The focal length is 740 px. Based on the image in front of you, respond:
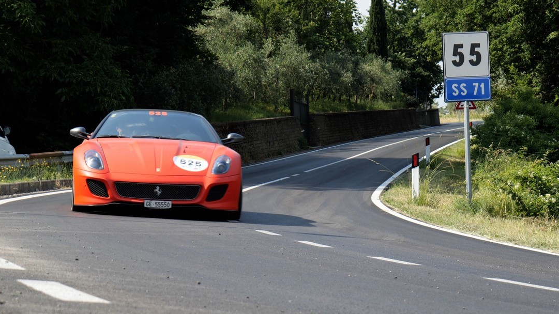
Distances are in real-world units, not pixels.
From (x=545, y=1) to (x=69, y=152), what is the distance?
73.9ft

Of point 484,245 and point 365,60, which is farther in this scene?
point 365,60

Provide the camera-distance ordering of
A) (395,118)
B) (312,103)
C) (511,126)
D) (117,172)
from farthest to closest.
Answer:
(395,118) > (312,103) > (511,126) > (117,172)

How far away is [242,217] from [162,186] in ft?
7.02

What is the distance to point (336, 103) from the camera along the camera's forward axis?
2200 inches

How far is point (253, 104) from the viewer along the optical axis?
141 feet

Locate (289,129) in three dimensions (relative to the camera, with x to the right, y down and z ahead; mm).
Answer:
(518, -1360, 37171)

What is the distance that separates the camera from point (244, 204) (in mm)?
13864

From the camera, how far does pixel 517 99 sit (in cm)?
2701

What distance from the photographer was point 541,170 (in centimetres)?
1654

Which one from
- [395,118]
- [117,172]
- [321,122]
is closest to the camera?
[117,172]

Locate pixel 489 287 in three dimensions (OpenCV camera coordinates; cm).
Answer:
(178, 111, 626)

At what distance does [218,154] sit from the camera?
10.0 m

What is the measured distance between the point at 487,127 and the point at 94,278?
2079 centimetres

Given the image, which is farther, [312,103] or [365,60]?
[365,60]

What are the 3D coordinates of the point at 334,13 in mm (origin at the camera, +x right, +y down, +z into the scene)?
(5694, -14819, 76436)

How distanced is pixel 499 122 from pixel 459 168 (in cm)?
198

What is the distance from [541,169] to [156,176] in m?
10.5

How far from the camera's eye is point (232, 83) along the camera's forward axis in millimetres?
37315

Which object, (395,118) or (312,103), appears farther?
(395,118)

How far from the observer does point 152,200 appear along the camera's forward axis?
9.48 meters

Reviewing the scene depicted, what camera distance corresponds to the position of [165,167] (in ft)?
31.2

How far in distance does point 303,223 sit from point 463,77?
461cm
